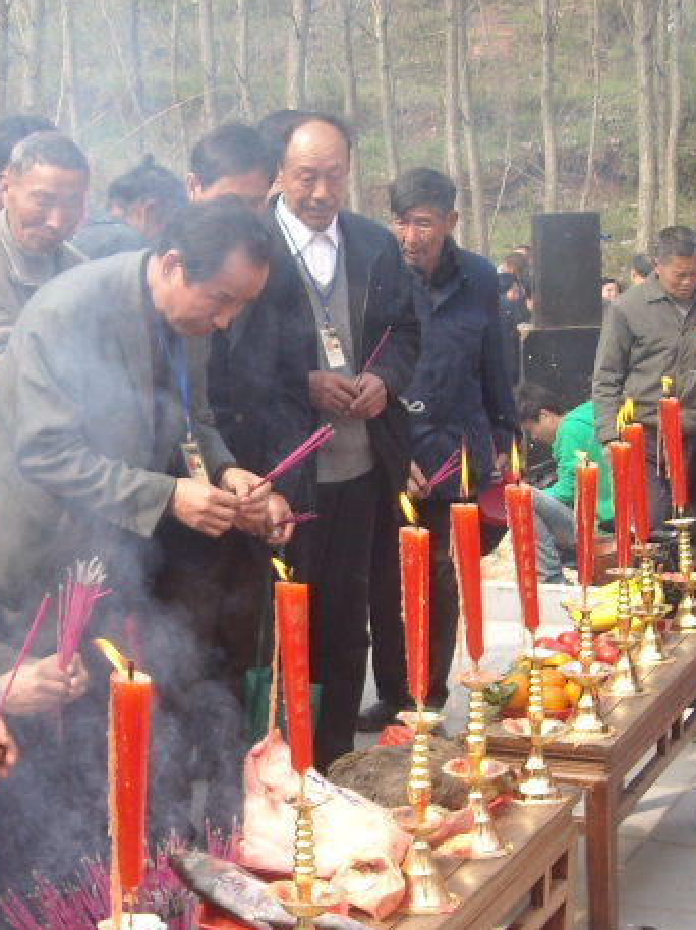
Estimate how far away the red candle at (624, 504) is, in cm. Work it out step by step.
Opposite edges: (622, 440), (630, 565)
Physical size ≈ 27.4 cm
Size in pixels = √((630 − 622)² + (565 − 440)²) = 125 px
Focal length ≈ 2110 px
Distance from the camera = focal length × physical size ÷ size in pixels = 2110 × 27.4 ÷ 125 = 462.5 cm
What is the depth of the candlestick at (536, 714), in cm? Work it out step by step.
Opposite edges: (534, 629), (532, 803)
Physical size ≈ 32.2 cm
Size in pixels = √((534 − 532)² + (803 − 629)²) = 174 px
Distance from the camera = focal length × physical size ÷ size in pixels = 2110 × 32.2 ÷ 174 = 390.5 cm
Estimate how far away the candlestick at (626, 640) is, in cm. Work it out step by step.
Opposite edges: (631, 569), (626, 696)
Physical size ≈ 29.1 cm
Size in pixels = √((631 − 626)² + (696 − 569)²) = 127 px
Distance from the camera = focal length × physical size ÷ size in pixels = 2110 × 29.1 ÷ 127 = 483.5 cm
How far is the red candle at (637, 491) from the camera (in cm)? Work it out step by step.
Opposite edges: (631, 424), (641, 541)
Physical size ≈ 28.1 cm
Size in pixels = √((641 − 631)² + (541 − 424)²) = 117 px
Distance from the camera = focal length × physical size ÷ size in pixels = 2110 × 28.1 ÷ 117 = 506.8 cm
